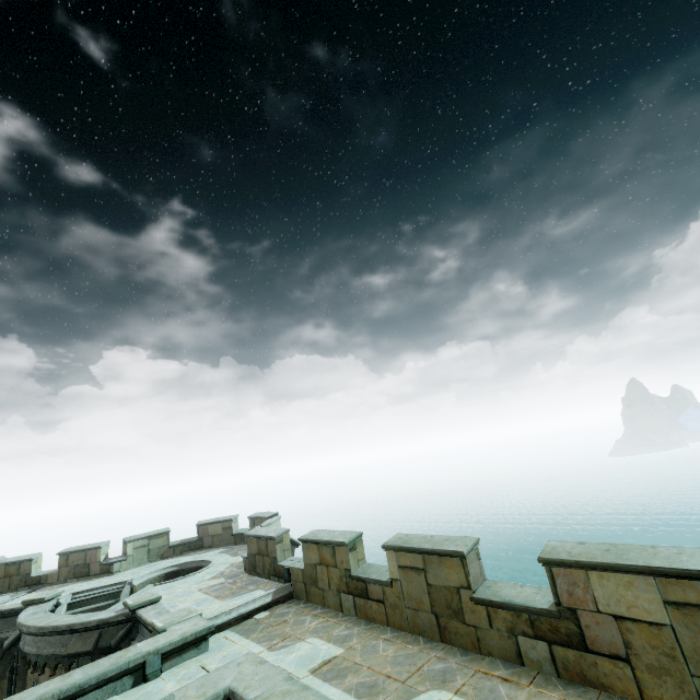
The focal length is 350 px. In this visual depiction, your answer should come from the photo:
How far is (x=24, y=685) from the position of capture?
1203 cm

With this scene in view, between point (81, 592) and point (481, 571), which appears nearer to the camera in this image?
point (481, 571)

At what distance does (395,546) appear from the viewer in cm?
833

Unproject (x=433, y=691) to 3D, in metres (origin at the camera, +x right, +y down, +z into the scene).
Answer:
(1.41, 5.77, 5.91)

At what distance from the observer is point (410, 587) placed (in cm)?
799

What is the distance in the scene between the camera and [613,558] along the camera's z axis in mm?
5395

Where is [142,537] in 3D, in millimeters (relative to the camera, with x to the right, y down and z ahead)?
(-11289, 10216, 19062)

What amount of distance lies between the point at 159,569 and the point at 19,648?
17.4 ft

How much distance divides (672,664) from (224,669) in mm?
7169

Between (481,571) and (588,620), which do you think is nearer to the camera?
(588,620)

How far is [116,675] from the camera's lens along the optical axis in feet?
24.7

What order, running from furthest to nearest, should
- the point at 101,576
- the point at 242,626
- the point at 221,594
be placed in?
the point at 101,576, the point at 221,594, the point at 242,626

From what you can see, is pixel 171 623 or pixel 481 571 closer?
pixel 481 571

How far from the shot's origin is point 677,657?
4.73 m

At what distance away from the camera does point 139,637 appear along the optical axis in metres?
11.0

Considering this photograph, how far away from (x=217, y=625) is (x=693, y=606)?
10490 millimetres

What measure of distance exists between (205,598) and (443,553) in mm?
8915

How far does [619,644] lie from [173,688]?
8474 mm

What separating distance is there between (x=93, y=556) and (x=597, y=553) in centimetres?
2228

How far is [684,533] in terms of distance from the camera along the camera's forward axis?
73.7 meters

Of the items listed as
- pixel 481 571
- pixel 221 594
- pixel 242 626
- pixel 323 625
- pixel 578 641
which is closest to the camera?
pixel 578 641

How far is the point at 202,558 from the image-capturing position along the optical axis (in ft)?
59.0

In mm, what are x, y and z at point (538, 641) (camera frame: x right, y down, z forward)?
(3226, 4984, 5984)
